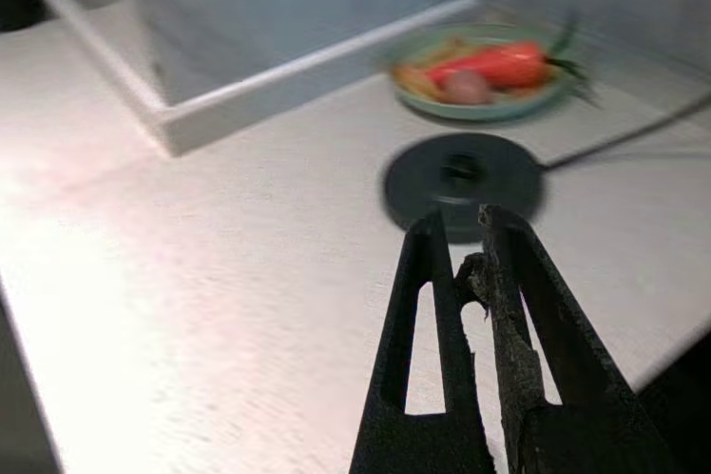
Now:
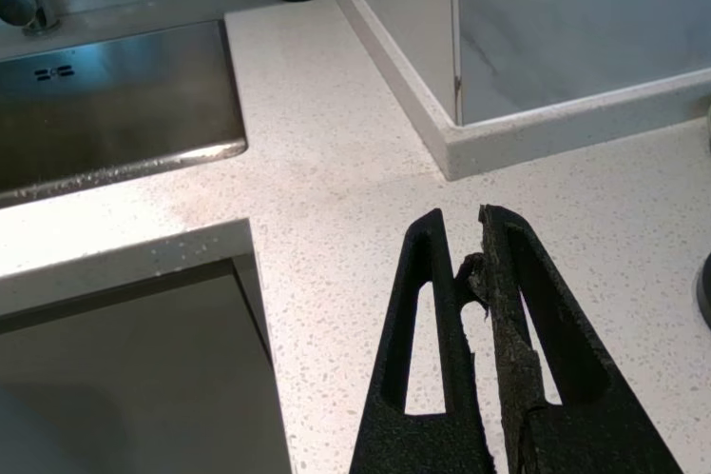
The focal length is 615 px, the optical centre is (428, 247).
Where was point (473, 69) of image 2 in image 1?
[171, 56]
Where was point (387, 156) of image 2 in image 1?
[117, 149]
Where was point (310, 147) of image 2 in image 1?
[40, 155]
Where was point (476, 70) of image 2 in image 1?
[171, 55]
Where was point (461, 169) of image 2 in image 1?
[182, 145]
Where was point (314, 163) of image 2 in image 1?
[45, 168]
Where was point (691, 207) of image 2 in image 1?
[378, 137]
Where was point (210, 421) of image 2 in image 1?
[3, 449]
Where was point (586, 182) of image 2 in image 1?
[294, 135]
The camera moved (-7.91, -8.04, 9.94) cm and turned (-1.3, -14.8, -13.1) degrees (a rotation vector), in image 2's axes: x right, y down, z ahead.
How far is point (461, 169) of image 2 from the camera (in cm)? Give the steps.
In image 1: (182, 145)
Lens distortion: small
Corrected for the turn = (182, 145) rotated by (1.3, 14.8, 13.1) degrees = (379, 104)
Parallax in x = 379 - 461 = -82 px
Pixels from centre = 379 - 428 = -49 px
Depth = (focal length * move right - pixels from centre * move ahead) / parallax = (615 * (-7.91) - (-49) * 9.94) / (-82) = (-4864.65 - (-487.06)) / (-82) = -4377.59 / (-82) = 53.4 cm
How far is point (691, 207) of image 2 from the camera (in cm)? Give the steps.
In image 1: (378, 137)
Lens distortion: small
Corrected for the turn = (378, 137) rotated by (1.3, 14.8, 13.1) degrees = (566, 130)
Parallax in x = 566 - 691 = -125 px
Pixels from centre = 566 - 428 = 138 px
Depth = (focal length * move right - pixels from centre * move ahead) / parallax = (615 * (-7.91) - 138 * 9.94) / (-125) = (-4864.65 - 1371.72) / (-125) = -6236.37 / (-125) = 49.9 cm
